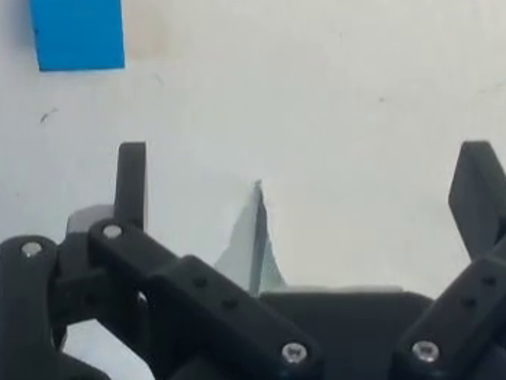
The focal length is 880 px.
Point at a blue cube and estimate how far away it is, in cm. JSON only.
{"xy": [77, 12], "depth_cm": 49.2}
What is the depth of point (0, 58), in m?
0.56
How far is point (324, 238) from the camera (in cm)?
67.6
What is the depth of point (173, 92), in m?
0.59
